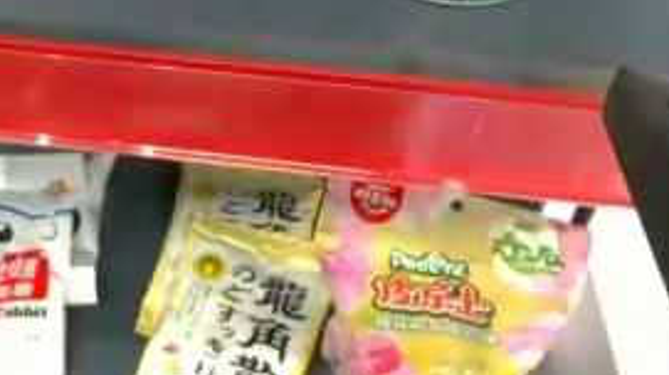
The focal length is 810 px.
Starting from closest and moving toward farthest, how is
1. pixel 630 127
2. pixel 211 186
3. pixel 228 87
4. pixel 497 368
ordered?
pixel 630 127, pixel 228 87, pixel 497 368, pixel 211 186

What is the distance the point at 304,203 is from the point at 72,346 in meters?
0.236

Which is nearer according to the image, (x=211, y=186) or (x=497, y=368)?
(x=497, y=368)

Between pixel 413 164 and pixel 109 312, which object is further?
pixel 109 312

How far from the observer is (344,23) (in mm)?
297

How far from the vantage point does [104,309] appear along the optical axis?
674 millimetres

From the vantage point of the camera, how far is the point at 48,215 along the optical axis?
0.675 meters

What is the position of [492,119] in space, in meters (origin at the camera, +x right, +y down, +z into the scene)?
(0.054, -0.024, 0.292)

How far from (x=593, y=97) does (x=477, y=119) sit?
0.129 feet

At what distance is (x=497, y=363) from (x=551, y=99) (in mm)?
333

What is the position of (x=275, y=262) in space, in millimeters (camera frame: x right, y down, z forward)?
(-52, 63, 693)

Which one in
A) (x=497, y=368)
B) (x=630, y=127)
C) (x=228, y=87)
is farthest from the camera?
(x=497, y=368)

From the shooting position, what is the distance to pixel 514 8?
31.0cm

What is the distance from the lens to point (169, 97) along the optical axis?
28.8cm

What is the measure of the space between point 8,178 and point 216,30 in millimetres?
471

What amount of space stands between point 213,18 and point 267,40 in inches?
0.91

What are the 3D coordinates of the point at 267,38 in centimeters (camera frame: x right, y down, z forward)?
(-2.4, -5.3, 28.7)

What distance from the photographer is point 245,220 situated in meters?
0.719

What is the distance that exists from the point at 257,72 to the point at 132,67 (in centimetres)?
4.5

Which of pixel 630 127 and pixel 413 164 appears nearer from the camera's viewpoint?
pixel 630 127

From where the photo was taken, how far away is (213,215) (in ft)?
2.361

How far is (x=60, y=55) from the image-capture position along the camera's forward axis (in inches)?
11.05

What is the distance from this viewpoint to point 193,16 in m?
0.292
